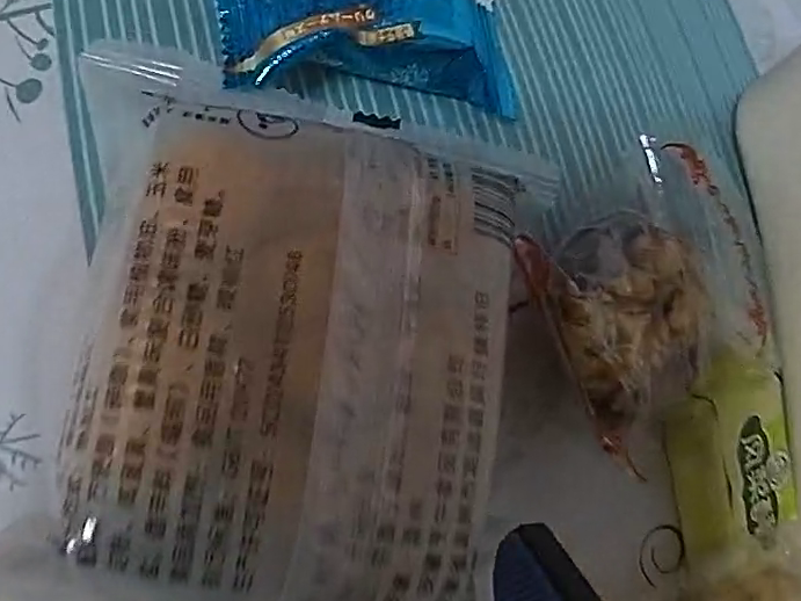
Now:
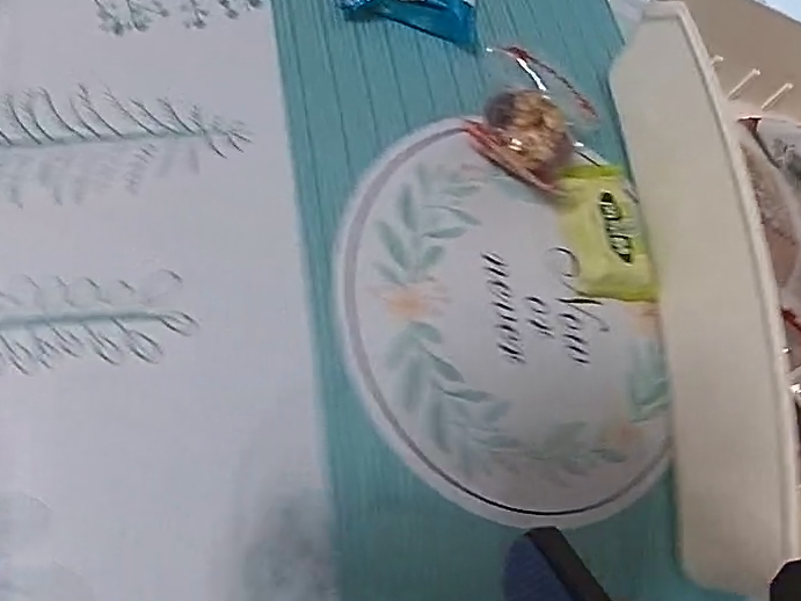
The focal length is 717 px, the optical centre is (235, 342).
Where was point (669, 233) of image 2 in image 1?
out of view
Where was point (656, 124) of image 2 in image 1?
out of view
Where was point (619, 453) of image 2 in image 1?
out of view
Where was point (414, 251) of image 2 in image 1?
out of view
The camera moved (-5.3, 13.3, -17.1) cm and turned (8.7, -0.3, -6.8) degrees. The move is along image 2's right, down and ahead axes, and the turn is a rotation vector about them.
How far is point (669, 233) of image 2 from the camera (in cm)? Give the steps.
In image 1: out of view, so can't triangulate
Estimated depth ≈ 30.7 cm
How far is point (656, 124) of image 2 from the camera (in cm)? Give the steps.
In image 1: out of view, so can't triangulate
Estimated depth ≈ 31.0 cm
